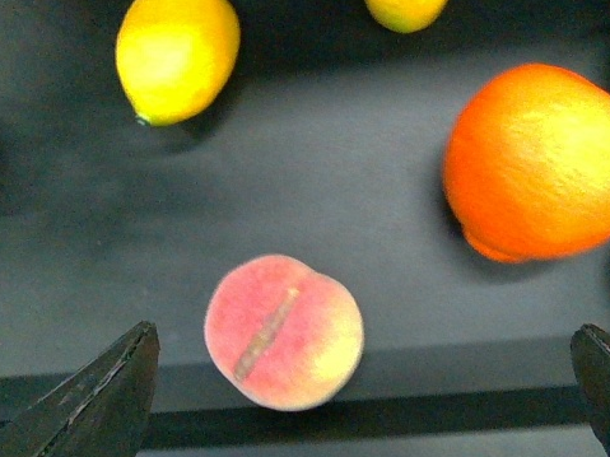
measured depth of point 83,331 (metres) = 0.337
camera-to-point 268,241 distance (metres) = 0.324
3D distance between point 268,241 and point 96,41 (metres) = 0.194
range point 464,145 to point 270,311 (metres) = 0.124
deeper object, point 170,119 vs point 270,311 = point 170,119
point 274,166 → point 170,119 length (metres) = 0.071
